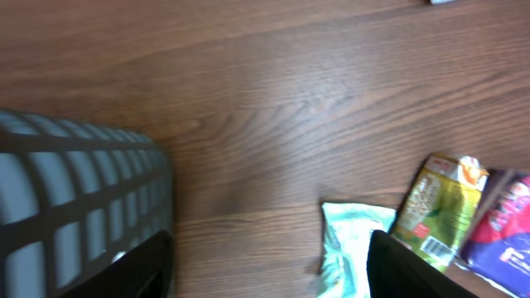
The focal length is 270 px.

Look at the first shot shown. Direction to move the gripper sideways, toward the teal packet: right.
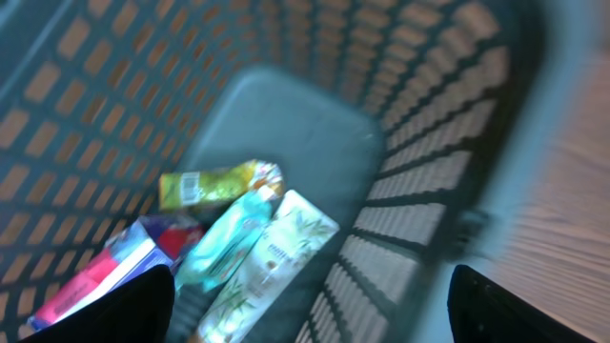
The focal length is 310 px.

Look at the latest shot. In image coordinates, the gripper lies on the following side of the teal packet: right.
